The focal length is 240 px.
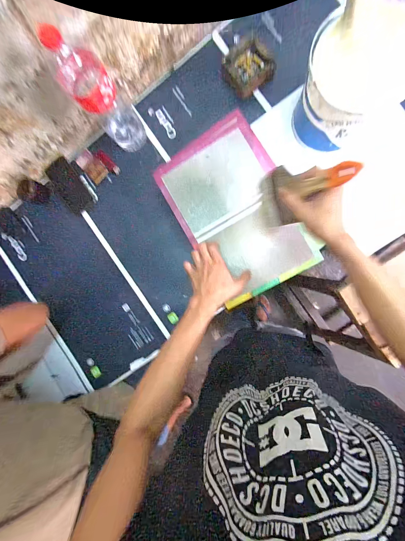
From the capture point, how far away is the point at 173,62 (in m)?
0.68

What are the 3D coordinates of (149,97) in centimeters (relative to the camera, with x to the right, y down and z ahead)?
(-15.4, -50.1, 69.7)

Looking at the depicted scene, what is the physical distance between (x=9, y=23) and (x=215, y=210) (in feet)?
1.64

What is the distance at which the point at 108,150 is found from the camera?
69.1cm

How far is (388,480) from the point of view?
0.680ft

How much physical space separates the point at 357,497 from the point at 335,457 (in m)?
0.03

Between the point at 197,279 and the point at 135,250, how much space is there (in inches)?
11.70

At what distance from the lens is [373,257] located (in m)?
0.79

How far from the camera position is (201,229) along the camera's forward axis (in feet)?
1.90

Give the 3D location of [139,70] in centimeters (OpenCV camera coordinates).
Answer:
(-17.1, -54.0, 65.0)

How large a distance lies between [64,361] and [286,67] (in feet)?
3.51

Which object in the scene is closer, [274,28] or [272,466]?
[272,466]

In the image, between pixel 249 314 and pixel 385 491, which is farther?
pixel 249 314

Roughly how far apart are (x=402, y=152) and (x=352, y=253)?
462mm

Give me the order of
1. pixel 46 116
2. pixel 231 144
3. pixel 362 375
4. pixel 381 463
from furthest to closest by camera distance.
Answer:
pixel 362 375
pixel 46 116
pixel 231 144
pixel 381 463

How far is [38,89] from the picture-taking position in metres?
0.55

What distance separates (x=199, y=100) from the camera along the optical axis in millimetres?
678

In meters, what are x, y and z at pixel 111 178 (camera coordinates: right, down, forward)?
(-0.268, -0.270, 0.708)

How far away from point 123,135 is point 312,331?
4.041ft

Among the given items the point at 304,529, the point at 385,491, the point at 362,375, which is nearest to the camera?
the point at 304,529

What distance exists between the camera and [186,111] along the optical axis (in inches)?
26.71

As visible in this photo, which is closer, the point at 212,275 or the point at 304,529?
the point at 304,529

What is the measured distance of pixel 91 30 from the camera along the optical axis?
1.666ft
